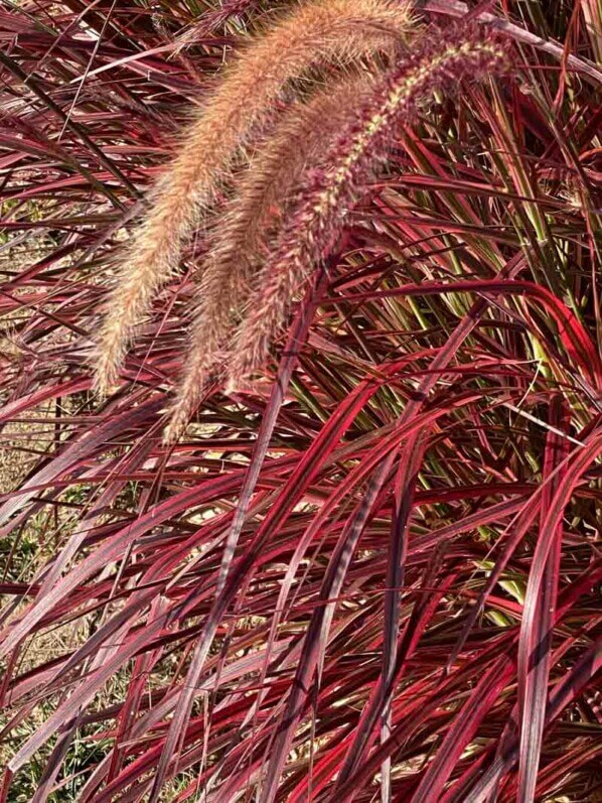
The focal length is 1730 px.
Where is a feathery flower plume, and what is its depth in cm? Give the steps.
Position in the image: (256, 229)
Edges: (165, 437), (346, 78)
Span in the image = sqrt((346 - 165)^2 + (437 - 78)^2) = 402 px
Physical span: about 21.0 cm
Depth = focal length * physical span / span in the image = 1730 * 21.0 / 402 = 90.4 cm
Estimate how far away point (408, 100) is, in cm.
85.9
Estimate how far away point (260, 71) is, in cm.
90.8
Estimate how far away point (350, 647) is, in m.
1.151
